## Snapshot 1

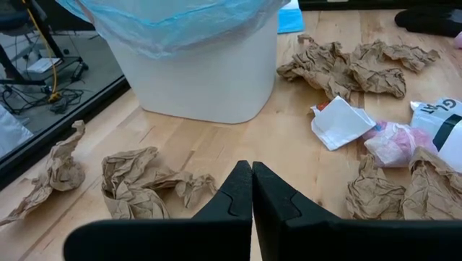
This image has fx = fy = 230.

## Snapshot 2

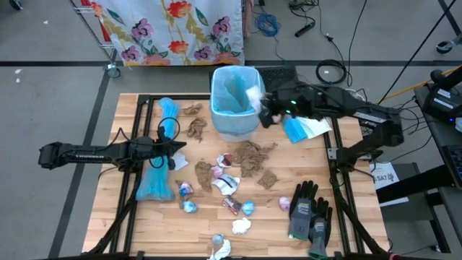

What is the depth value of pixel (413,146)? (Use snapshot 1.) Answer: 205 mm.
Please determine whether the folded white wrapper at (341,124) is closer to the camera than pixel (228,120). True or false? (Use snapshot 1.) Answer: True.
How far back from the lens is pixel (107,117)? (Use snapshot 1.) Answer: 349 mm.
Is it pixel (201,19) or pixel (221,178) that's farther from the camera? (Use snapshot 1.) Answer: Pixel (221,178).
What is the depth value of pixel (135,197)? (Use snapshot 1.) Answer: 210 mm.
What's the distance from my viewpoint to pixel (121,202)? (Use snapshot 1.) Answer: 204 mm.
